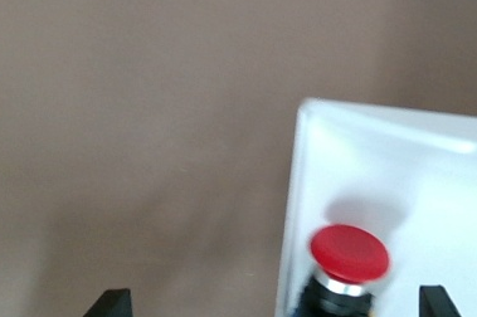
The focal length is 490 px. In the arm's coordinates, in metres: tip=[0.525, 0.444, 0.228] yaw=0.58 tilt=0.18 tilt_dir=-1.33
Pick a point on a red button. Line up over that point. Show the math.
Red button: pixel (347, 252)
Going straight down, the gripper lands at: (291, 207)
Error right in the image: about 0.026 m
Error up in the image: about -0.013 m
Image right, in the arm's axes = (cos(yaw), sin(yaw)) = (cos(0.58), sin(0.58)) = (0.836, 0.548)
Image up, in the arm's axes = (-sin(yaw), cos(yaw)) = (-0.548, 0.836)
Move = error right * image right + error up * image up = 0.026 * (0.836, 0.548) + (-0.013) * (-0.548, 0.836) = (0.029, 0.003) m
Goal = tip + move = (0.525, 0.444) + (0.029, 0.003) = (0.554, 0.447) m
Length of the move = sqrt(0.029^2 + 0.003^2) = 0.029 m
Already lined up (within 0.02 m)? 0.029 >= 0.02, so no
